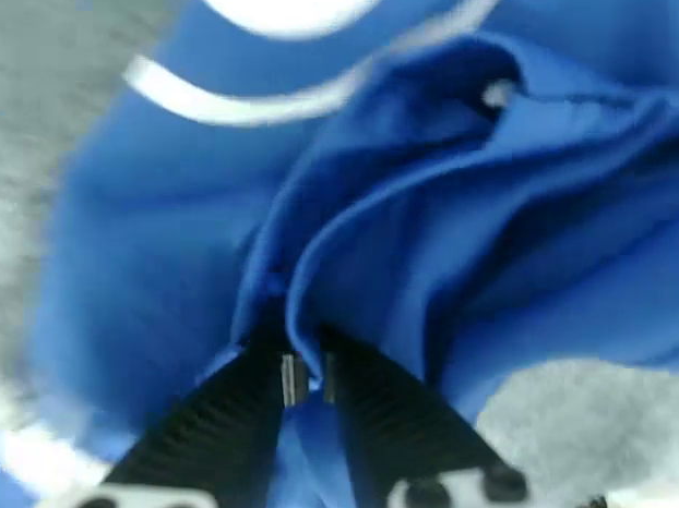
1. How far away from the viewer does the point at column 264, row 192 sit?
approximately 103 millimetres
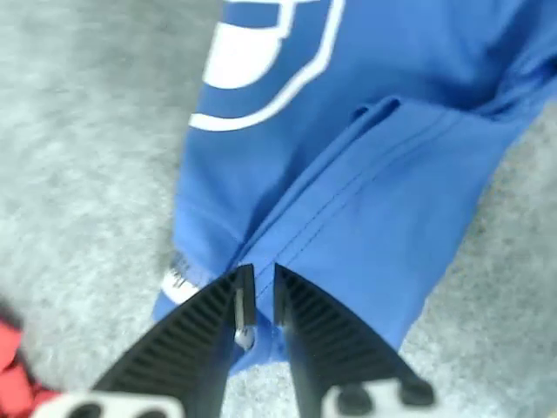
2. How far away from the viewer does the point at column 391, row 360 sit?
approximately 87 millimetres
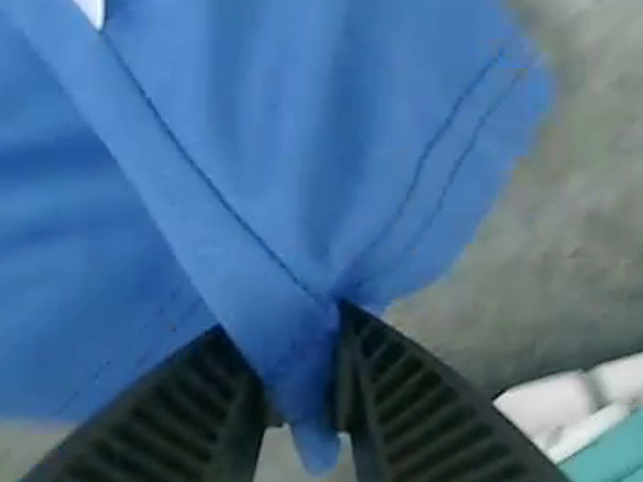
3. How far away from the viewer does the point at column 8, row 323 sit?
approximately 213 millimetres
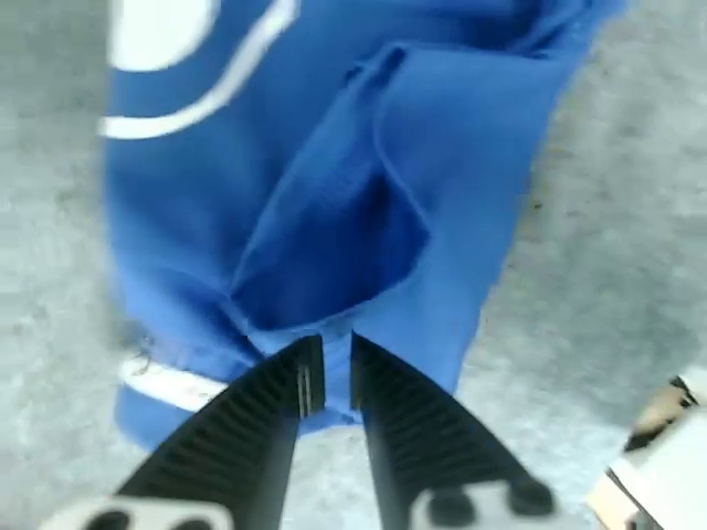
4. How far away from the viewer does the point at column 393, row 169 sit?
approximately 149 millimetres
